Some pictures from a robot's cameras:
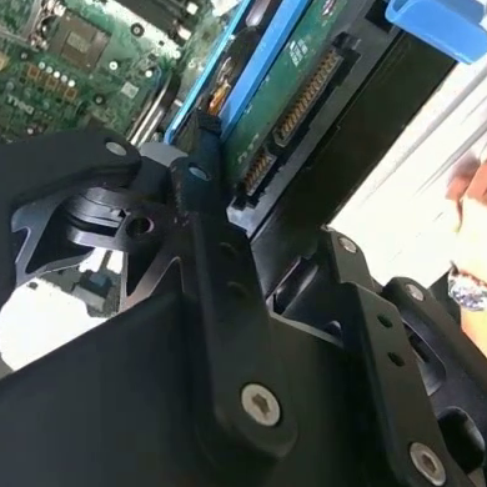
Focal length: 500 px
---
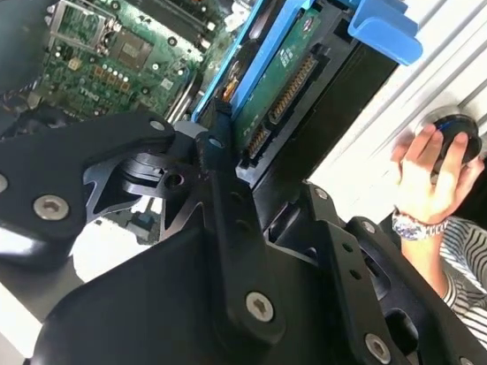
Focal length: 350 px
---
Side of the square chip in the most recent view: left.
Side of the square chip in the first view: left.
